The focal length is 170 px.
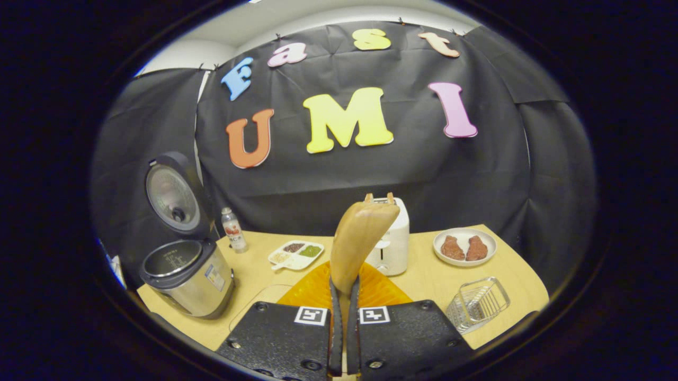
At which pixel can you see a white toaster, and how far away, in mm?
(396,241), 337 mm

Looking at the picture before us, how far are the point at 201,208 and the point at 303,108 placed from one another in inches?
24.17

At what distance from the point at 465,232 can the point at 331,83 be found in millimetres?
871

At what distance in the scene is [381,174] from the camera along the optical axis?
24.99 inches

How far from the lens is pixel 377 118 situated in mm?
605

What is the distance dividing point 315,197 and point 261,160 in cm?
32.8

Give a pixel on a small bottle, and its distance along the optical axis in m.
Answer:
(233, 228), 0.522 m

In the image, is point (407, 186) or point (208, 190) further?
point (208, 190)

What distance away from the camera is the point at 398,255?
34.6 cm

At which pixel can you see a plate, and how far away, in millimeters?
[464,235], 452 millimeters

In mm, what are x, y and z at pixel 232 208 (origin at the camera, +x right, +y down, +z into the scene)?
(-585, 95, 811)

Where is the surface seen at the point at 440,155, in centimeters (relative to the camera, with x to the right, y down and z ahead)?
(40.0, -16.9, 56.3)

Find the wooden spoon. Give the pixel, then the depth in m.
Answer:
[360,233], 0.094 m

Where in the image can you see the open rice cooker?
[185, 275]

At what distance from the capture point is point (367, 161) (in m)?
0.640

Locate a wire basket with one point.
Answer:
(476, 304)

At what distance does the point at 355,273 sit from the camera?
3.85 inches

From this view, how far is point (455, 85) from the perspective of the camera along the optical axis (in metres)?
0.463

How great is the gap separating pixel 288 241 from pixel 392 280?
443mm

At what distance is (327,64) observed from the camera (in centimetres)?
59.0

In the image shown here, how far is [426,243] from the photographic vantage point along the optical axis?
19.42 inches

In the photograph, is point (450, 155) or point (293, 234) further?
point (293, 234)
